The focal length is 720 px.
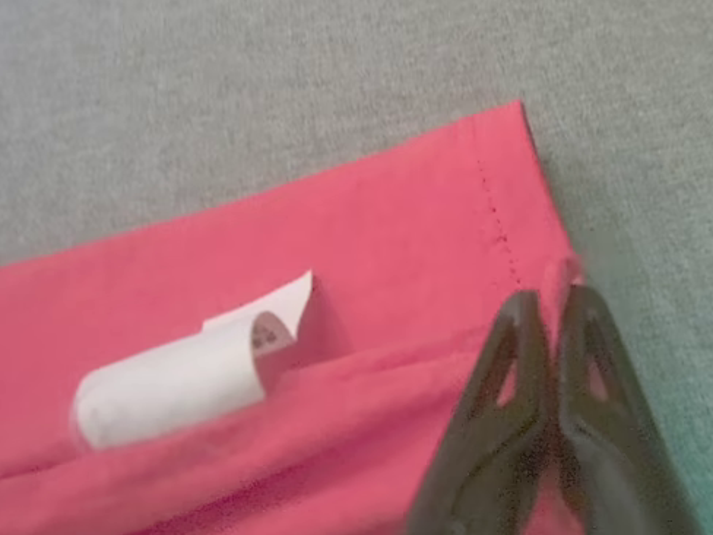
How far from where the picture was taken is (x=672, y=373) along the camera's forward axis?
0.14 meters

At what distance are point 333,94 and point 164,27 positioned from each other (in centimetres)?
6.9

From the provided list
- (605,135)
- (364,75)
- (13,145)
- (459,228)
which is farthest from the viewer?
(13,145)

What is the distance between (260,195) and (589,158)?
0.260ft

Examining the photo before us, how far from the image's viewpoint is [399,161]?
169mm

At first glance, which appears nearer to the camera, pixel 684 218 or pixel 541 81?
pixel 684 218

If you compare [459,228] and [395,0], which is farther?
[395,0]

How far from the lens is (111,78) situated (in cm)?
23.7

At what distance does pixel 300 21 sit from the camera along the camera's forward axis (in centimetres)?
22.4

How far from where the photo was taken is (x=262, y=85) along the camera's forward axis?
215 millimetres

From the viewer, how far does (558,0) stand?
0.642ft

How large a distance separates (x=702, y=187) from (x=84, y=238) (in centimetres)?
15.7

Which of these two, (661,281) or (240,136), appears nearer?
(661,281)

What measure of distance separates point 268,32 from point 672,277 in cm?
14.1

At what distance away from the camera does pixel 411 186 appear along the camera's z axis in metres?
0.16

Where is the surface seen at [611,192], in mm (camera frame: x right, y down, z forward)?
(60, -18, 163)

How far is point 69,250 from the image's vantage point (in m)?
0.19

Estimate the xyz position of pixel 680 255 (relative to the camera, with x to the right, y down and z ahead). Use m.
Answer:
(0.071, -0.003, 0.150)

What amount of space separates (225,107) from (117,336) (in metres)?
0.08

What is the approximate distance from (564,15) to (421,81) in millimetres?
44

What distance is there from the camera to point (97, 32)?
0.25m

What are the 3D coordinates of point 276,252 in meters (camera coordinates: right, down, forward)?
(-0.016, -0.003, 0.166)

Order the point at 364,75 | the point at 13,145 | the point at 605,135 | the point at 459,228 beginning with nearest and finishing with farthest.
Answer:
the point at 459,228 → the point at 605,135 → the point at 364,75 → the point at 13,145
